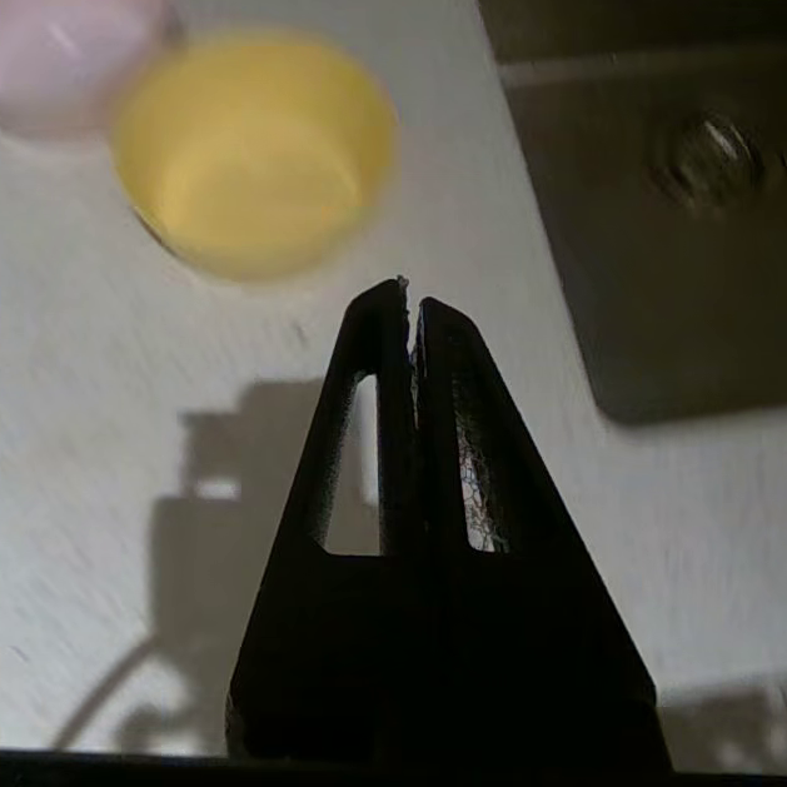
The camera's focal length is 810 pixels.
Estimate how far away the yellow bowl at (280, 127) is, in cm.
37.1
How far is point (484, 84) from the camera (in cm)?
41.7
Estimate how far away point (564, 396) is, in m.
0.342
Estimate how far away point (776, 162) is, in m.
0.677
